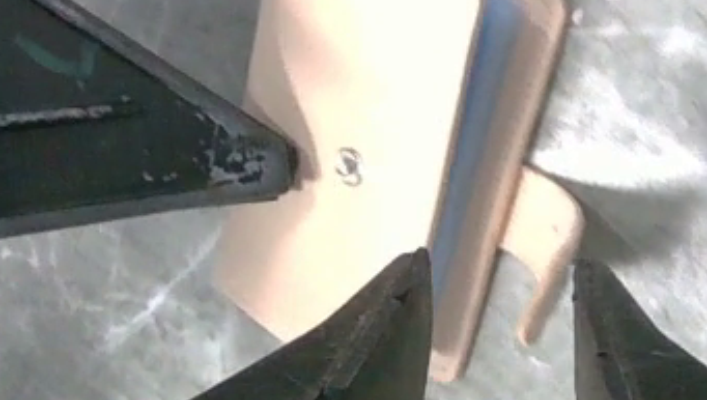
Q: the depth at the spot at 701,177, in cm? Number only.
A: 18.1
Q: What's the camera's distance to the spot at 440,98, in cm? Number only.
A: 19.3
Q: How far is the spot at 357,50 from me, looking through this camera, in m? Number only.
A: 0.209
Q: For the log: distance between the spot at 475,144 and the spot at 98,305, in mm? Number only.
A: 180
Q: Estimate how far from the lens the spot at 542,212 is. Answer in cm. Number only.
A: 20.9
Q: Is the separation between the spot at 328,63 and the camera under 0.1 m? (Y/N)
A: N
